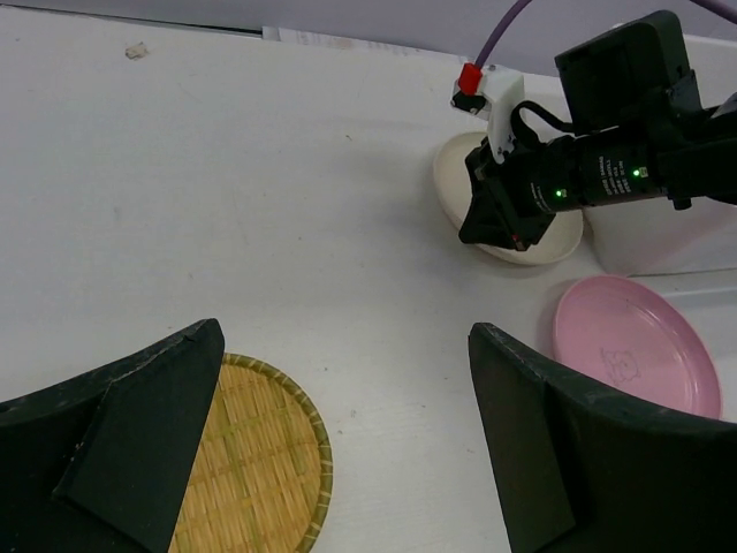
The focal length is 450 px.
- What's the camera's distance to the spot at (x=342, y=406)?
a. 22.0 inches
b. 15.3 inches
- b
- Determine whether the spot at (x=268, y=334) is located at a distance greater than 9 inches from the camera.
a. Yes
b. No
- a
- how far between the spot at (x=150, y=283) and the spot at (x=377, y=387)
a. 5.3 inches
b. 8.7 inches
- b
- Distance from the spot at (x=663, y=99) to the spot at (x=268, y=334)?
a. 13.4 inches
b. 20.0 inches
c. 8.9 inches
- a
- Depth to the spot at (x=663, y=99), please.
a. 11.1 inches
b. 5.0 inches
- a
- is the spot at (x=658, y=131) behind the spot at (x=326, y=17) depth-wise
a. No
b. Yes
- a
